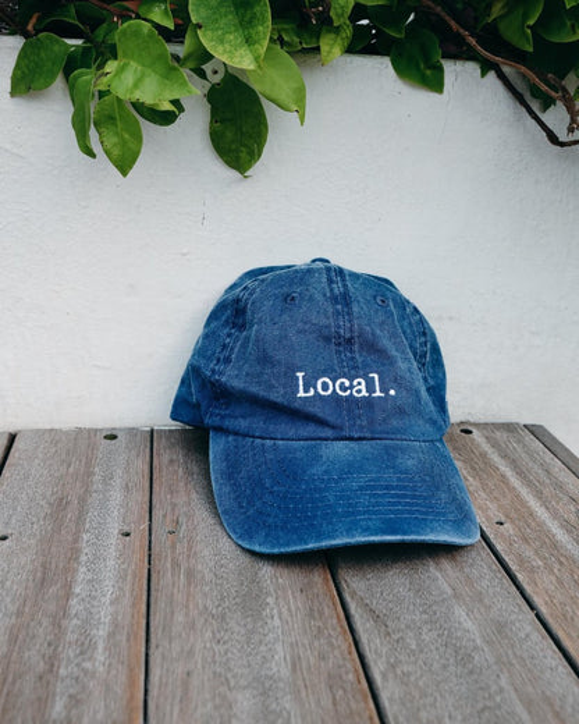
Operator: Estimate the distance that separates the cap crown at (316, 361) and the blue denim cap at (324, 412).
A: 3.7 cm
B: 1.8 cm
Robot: A
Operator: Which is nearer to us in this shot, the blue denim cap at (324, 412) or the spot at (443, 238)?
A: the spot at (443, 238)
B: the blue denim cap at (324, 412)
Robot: B
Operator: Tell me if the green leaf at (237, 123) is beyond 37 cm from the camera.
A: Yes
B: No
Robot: A
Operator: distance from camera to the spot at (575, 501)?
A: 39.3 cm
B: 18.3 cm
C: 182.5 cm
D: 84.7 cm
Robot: D
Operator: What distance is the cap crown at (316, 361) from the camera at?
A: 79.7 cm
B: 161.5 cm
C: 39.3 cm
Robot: A
